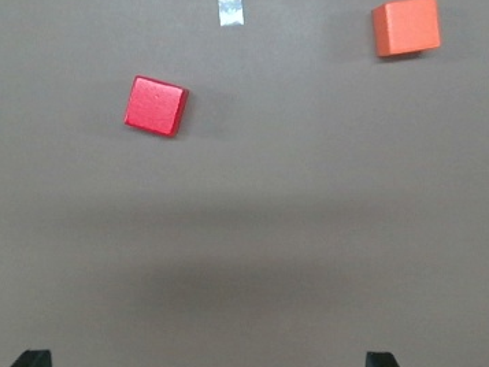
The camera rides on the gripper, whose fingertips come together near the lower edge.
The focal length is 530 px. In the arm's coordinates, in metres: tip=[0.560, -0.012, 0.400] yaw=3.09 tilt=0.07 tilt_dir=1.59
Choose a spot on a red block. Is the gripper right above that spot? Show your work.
Red block: pixel (155, 106)
Where the gripper would land: (232, 162)
Error right in the picture ≈ -0.072 m
Error up in the picture ≈ 0.064 m
Picture right, in the arm's axes = (cos(yaw), sin(yaw)) = (cos(3.09), sin(3.09)) = (-0.999, 0.052)
Picture up, in the arm's axes = (-sin(yaw), cos(yaw)) = (-0.052, -0.999)
Move = error right × picture right + error up × picture up = -0.072 × (-0.999, 0.052) + 0.064 × (-0.052, -0.999) = (0.069, -0.068) m
New position = tip + move = (0.560, -0.012) + (0.069, -0.068) = (0.629, -0.080) m
Distance to move = √(0.069² + (-0.068)²) = 0.097 m
Lined up (within 0.02 m)? 0.097 ≥ 0.02, so no
